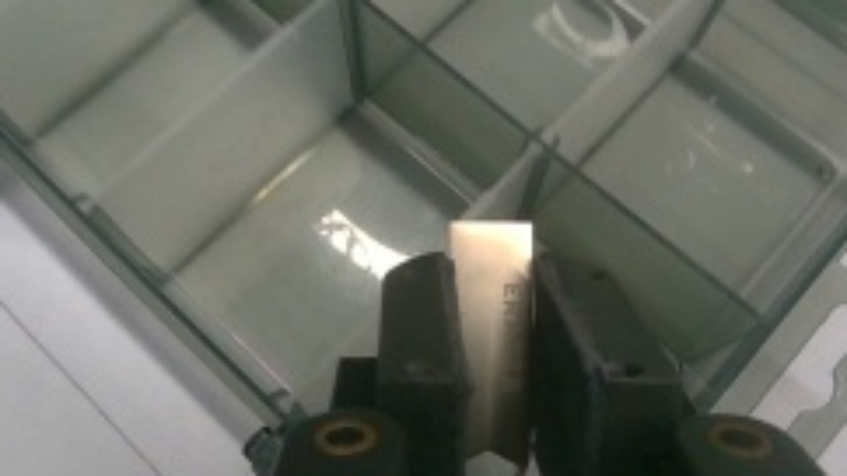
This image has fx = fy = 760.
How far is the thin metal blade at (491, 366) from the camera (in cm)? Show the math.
Actual span ≈ 2.9 cm
Edges: (491, 222), (491, 453)
Apparent span = 453 - 222 = 231 px
Depth = focal length × actual span / apparent span = 760 × 2.9 / 231 = 9.5 cm
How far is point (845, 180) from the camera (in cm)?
17.4
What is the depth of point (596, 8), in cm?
18.8
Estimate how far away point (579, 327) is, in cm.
8.2
